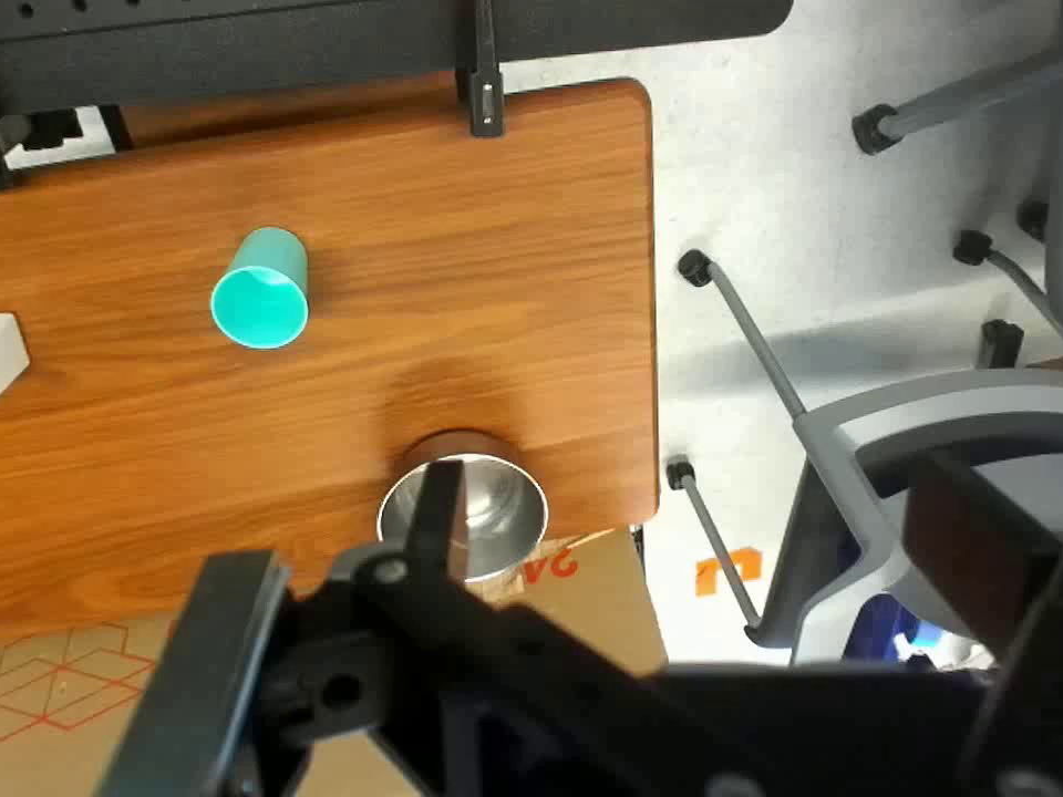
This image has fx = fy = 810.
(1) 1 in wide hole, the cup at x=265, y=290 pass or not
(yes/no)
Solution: No.
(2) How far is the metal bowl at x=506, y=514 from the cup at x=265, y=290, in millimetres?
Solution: Taking depth into account, the metal bowl at x=506, y=514 and the cup at x=265, y=290 are 260 mm apart.
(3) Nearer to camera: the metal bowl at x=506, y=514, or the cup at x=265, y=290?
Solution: Of the metal bowl at x=506, y=514 and the cup at x=265, y=290, the camera is closer to the cup.
